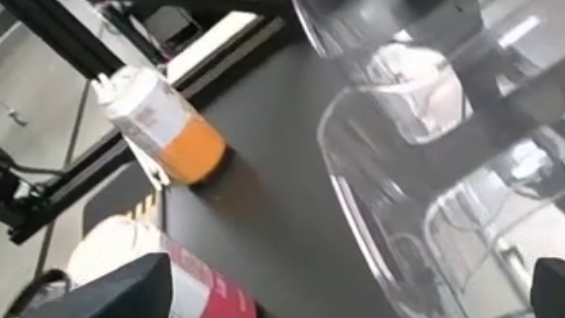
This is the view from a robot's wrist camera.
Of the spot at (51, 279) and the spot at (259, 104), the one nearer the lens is the spot at (51, 279).
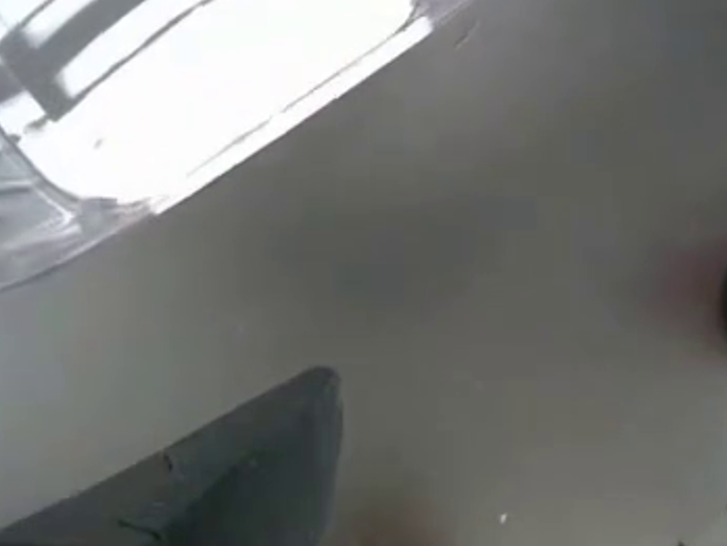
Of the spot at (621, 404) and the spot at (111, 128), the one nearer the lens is the spot at (111, 128).
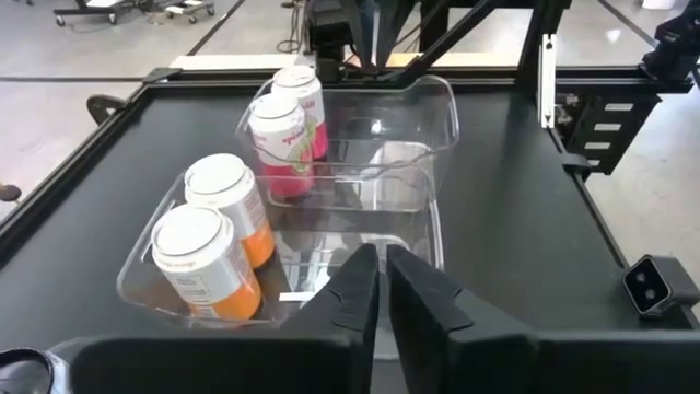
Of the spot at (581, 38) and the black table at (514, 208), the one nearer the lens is the black table at (514, 208).
